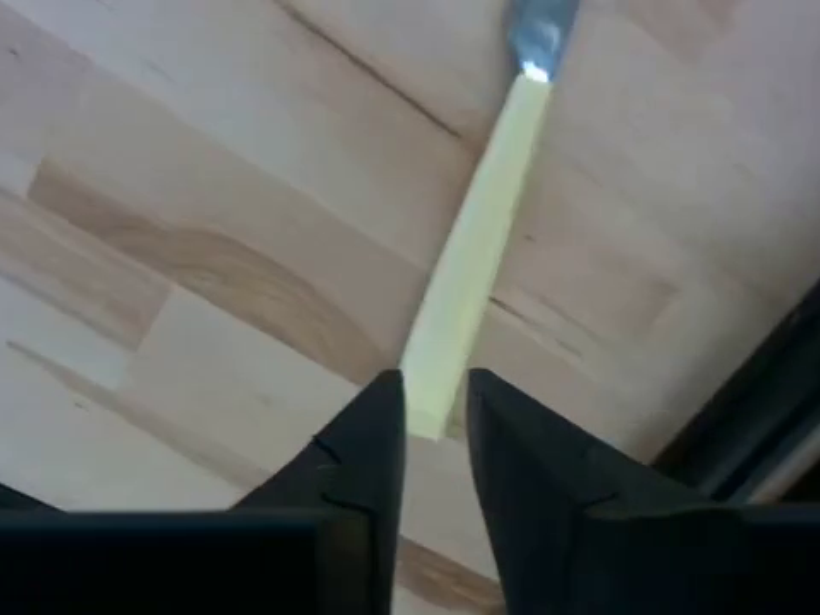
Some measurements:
- In the frame, is the blade at pixel (544, 35) right or left of the jaws?
- Right.
- What direction should the gripper shift laterally to get closer to the pale-handled knife at pixel (482, 222)?
- Right.
- To bring the blade at pixel (544, 35) over to the pale-handled knife at pixel (482, 222), does the robot need to move it down or up in the image?
- Down.
